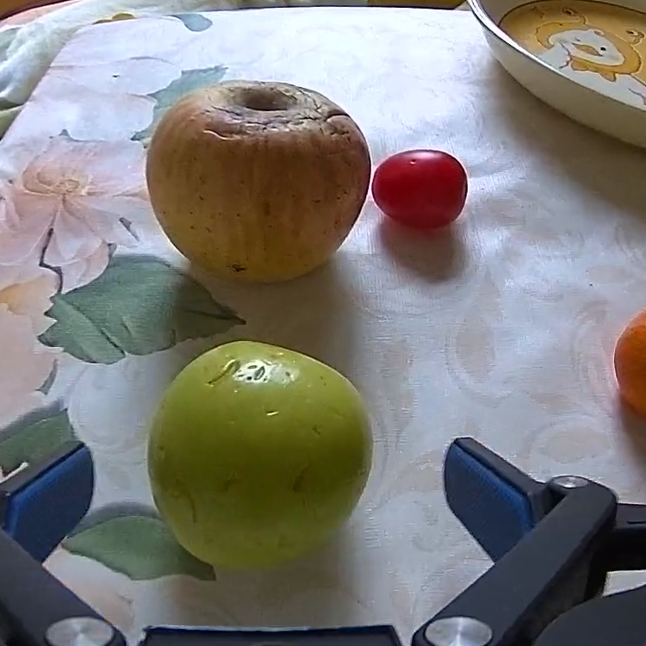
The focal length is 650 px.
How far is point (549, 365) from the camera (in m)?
0.186
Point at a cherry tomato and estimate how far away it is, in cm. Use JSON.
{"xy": [420, 185], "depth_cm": 21.3}
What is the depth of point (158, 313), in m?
0.211
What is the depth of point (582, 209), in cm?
22.7
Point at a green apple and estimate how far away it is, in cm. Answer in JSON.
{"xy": [257, 434], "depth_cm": 13.1}
